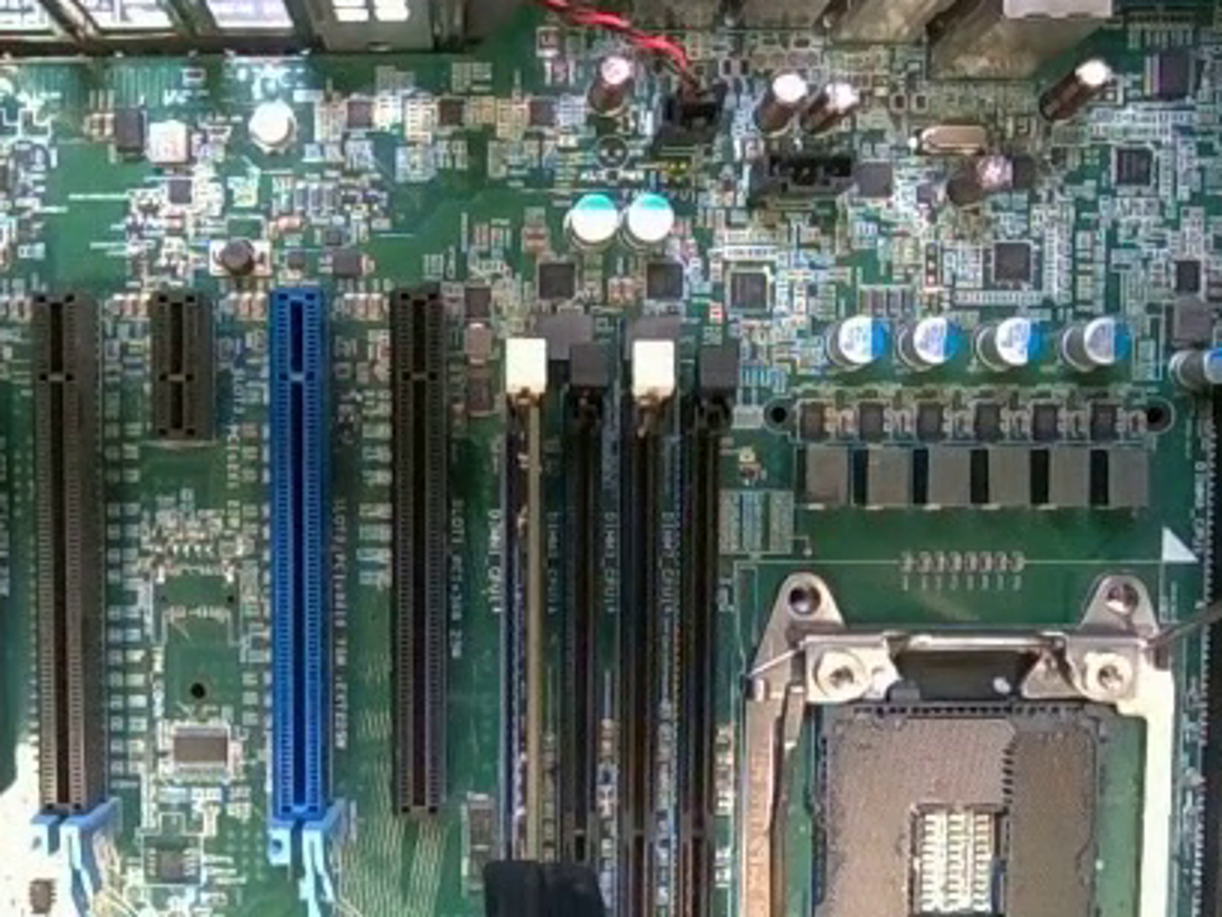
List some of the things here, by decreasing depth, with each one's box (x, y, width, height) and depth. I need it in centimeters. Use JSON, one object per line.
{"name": "black PCIe slot", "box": [557, 345, 54, 521], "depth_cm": 20.7}
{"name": "black PCIe slot", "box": [33, 297, 75, 515], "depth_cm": 20.5}
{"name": "black PCIe slot", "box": [392, 285, 57, 530], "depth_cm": 20.4}
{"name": "blue PCIe slot", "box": [270, 288, 62, 539], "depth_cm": 20.2}
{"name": "black RAM slot", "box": [147, 291, 69, 153], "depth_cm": 20.1}
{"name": "silver capacitor", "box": [1060, 315, 69, 60], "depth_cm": 19.7}
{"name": "silver capacitor", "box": [943, 153, 72, 54], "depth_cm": 19.4}
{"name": "silver capacitor", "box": [755, 72, 54, 63], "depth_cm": 19.2}

